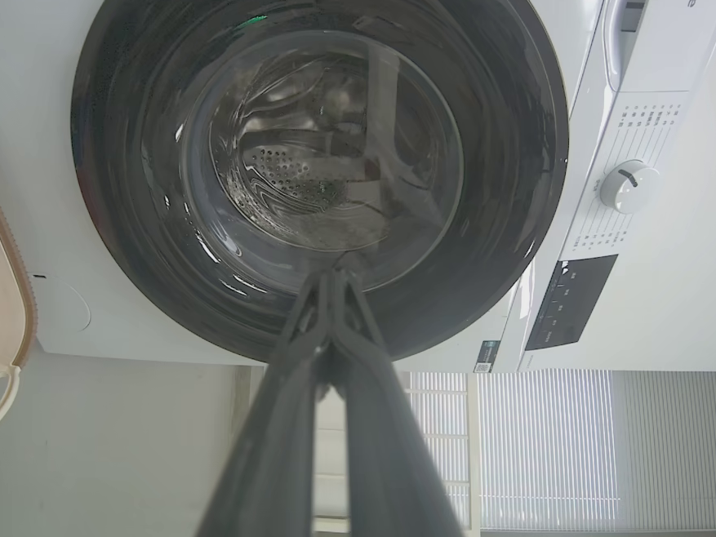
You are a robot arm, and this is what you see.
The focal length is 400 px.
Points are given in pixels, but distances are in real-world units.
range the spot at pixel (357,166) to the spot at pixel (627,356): 520 mm
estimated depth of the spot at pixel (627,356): 641 mm
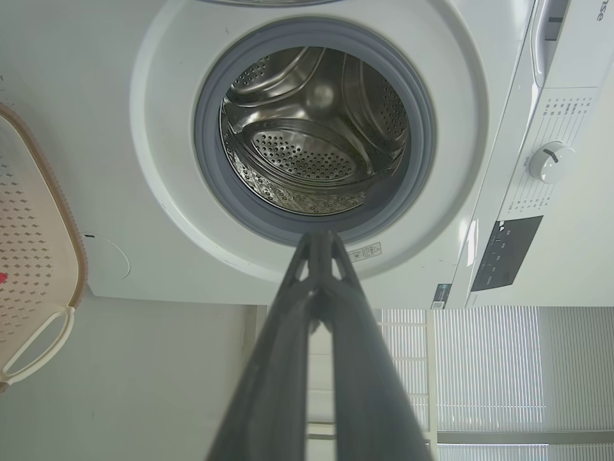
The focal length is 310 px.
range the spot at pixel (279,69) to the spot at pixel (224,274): 485 mm
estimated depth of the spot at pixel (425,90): 394 mm
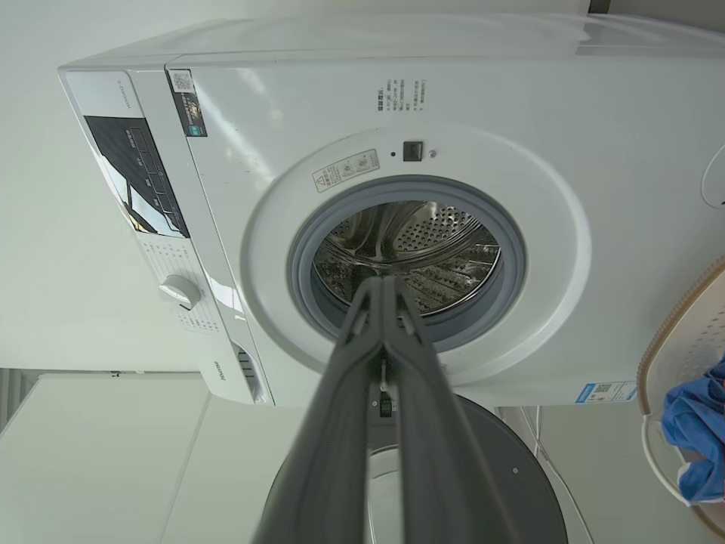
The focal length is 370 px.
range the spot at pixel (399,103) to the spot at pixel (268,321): 382 mm
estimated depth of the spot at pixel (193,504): 1256 mm
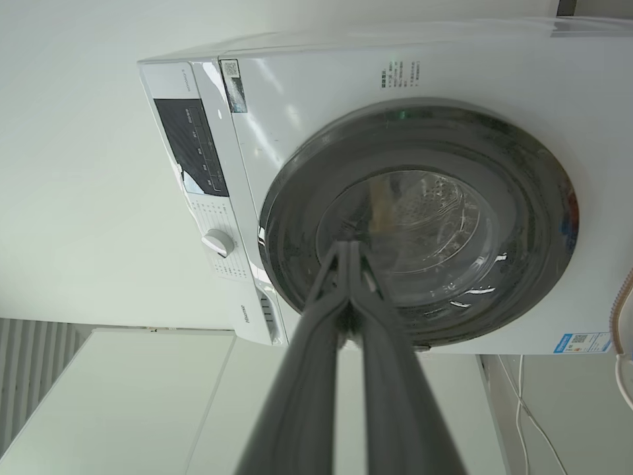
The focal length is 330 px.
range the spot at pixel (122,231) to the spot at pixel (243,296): 981 mm
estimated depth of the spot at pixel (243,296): 684 mm
